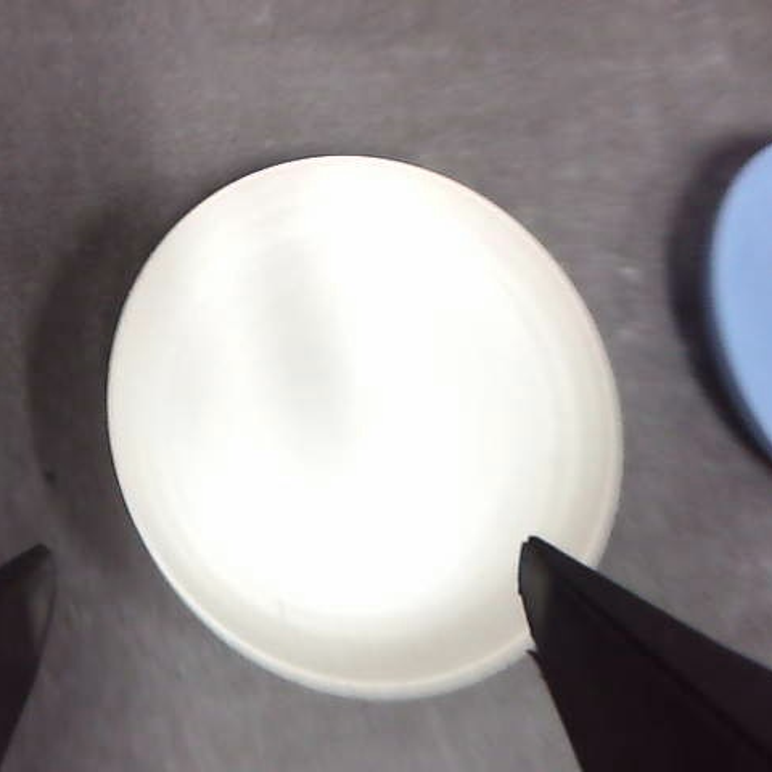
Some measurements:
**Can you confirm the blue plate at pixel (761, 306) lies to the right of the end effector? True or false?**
true

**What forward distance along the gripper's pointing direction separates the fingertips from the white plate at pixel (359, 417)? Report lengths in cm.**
about 17.0 cm

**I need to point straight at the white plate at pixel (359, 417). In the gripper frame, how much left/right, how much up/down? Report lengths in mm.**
27 mm right, 45 mm down

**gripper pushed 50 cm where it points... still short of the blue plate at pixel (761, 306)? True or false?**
false

